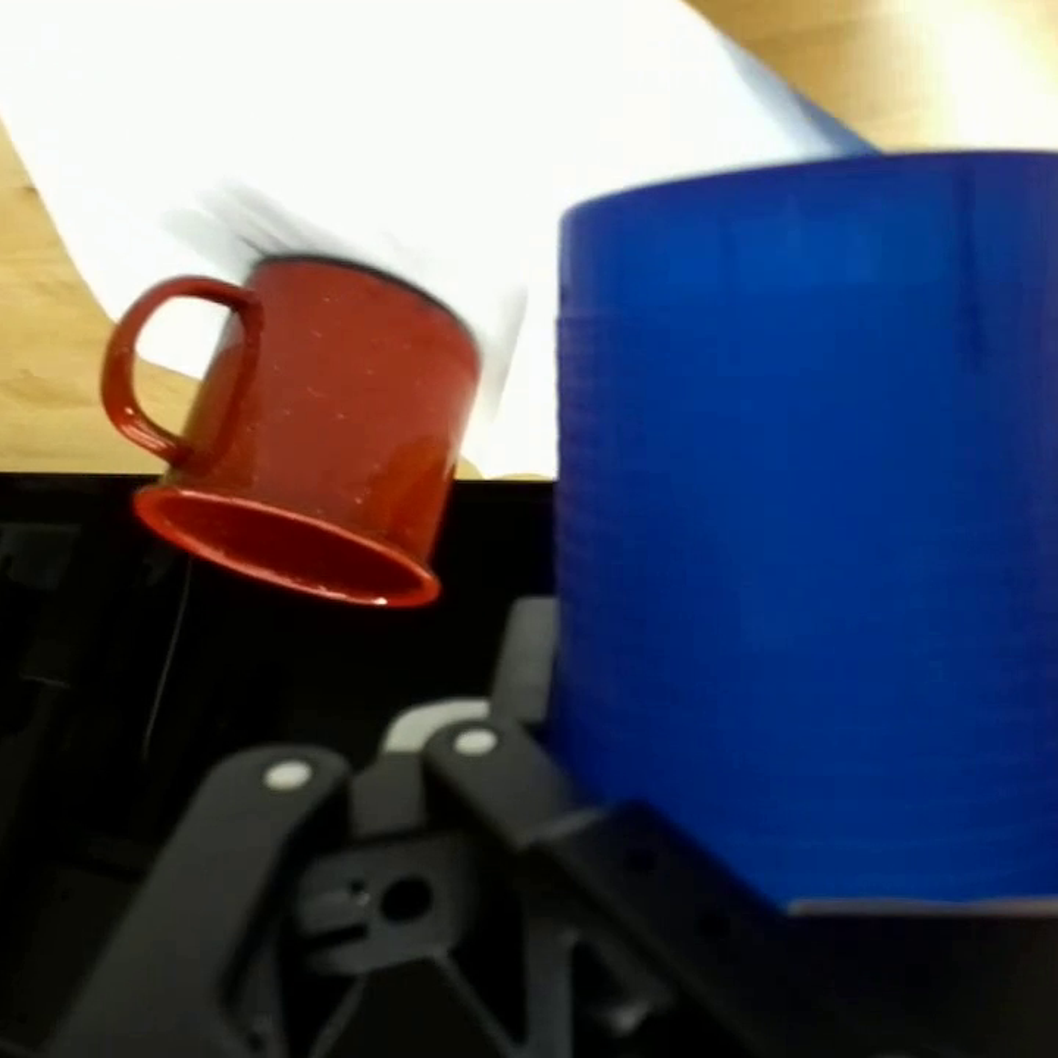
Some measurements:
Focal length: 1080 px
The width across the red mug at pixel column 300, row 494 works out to 10 cm.
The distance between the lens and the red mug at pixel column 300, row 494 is 29 cm.
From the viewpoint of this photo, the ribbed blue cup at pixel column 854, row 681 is 11 cm away.
